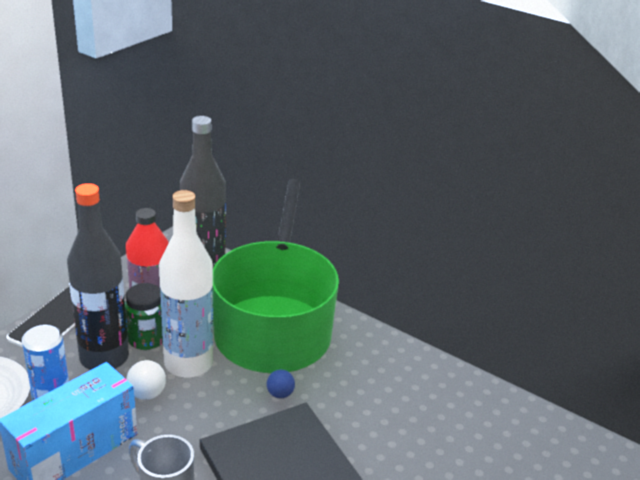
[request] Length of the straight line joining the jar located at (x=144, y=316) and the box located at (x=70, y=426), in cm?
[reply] 25 cm
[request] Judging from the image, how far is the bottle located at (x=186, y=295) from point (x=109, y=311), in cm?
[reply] 12 cm
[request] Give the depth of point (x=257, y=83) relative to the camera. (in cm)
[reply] 416 cm
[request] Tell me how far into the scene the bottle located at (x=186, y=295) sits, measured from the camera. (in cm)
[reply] 121 cm
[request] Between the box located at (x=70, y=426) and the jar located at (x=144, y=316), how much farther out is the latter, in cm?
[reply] 21 cm
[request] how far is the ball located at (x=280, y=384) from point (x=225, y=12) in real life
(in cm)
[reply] 409 cm
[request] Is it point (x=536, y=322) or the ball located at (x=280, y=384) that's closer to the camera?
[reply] the ball located at (x=280, y=384)
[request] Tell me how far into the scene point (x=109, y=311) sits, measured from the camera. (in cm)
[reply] 123 cm
